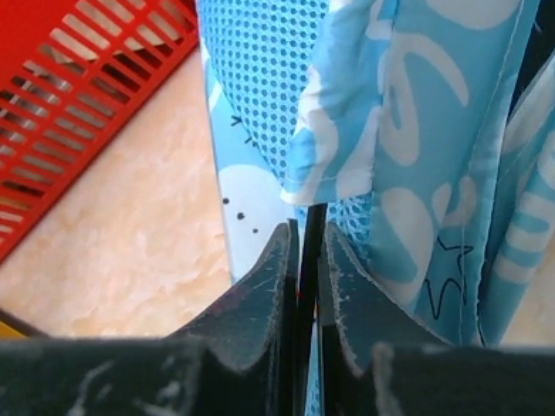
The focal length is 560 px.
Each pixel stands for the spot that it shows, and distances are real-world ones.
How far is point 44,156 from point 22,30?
120 millimetres

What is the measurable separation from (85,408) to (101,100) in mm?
477

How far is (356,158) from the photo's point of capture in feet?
0.42

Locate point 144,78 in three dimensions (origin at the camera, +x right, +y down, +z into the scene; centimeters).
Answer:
(-11.6, -11.3, 48.8)

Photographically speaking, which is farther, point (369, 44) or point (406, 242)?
point (406, 242)

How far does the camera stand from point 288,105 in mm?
184

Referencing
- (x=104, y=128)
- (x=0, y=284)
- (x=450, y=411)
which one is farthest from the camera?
(x=0, y=284)

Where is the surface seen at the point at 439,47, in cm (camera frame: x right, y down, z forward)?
(3.9, -3.9, 12.9)

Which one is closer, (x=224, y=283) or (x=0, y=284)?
(x=224, y=283)

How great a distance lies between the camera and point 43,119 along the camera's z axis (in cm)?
46.6

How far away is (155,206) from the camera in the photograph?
45.1cm

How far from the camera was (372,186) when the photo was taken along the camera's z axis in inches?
5.38

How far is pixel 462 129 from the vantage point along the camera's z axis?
0.486ft

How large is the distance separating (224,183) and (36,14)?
0.29m

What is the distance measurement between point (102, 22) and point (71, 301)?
22.4 centimetres

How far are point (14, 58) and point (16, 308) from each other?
8.75 inches

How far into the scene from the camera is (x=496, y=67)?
147 mm

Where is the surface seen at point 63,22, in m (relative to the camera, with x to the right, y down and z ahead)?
(-0.159, -0.139, 0.417)

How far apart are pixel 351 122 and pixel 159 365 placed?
0.09 m

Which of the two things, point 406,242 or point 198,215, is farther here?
point 198,215

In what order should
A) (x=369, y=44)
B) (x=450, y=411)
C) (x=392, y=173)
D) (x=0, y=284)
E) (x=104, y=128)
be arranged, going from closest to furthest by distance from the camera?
(x=450, y=411), (x=369, y=44), (x=392, y=173), (x=104, y=128), (x=0, y=284)

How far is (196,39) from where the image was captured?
0.48 meters

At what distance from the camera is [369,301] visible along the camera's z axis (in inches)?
3.66
